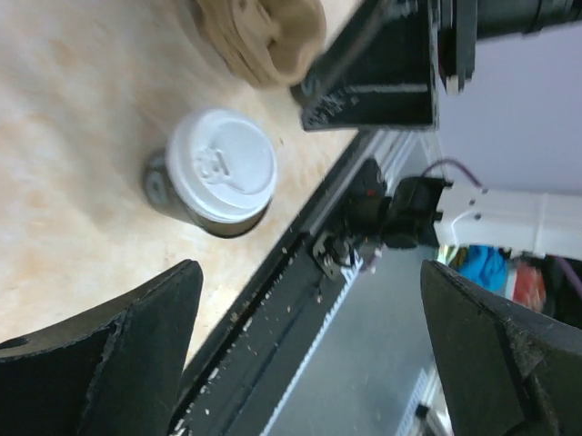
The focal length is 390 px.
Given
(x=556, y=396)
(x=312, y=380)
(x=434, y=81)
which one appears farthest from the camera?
(x=312, y=380)

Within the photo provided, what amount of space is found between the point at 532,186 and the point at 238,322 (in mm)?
632

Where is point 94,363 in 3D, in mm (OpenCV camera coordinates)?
(-38, 28, 76)

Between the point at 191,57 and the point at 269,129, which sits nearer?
the point at 191,57

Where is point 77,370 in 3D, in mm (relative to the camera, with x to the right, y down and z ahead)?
(-38, 27, 71)

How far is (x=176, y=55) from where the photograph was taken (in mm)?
369

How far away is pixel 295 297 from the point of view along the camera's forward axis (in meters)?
0.51

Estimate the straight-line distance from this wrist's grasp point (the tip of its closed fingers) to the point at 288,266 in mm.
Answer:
348

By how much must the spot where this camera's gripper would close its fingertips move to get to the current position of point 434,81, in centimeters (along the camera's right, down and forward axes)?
(6.6, -8.9, 4.7)

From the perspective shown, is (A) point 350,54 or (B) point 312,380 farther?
(B) point 312,380

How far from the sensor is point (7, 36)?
27.8 centimetres

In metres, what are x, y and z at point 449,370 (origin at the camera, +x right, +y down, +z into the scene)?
(0.047, 0.045, 0.114)

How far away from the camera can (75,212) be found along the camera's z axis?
315mm

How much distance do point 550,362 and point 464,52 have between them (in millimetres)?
191

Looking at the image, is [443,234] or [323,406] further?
[323,406]

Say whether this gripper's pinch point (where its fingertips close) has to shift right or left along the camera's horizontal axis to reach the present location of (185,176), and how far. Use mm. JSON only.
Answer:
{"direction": "left", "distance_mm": 79}

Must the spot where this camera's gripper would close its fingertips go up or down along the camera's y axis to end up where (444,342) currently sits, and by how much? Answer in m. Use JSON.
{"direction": "down", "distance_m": 0.019}

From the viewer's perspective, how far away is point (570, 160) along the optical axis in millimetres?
659

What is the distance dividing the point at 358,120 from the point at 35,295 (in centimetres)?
26.8

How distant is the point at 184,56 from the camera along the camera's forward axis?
1.228ft

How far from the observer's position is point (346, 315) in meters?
0.59

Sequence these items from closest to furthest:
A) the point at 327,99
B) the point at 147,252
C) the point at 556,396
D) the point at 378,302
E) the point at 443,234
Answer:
1. the point at 556,396
2. the point at 327,99
3. the point at 147,252
4. the point at 443,234
5. the point at 378,302

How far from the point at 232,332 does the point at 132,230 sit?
0.553 feet

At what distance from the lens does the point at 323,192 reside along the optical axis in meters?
0.54

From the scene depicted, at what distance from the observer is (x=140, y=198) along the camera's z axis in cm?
35.5

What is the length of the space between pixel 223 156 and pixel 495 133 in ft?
1.99

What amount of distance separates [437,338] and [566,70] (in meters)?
0.63
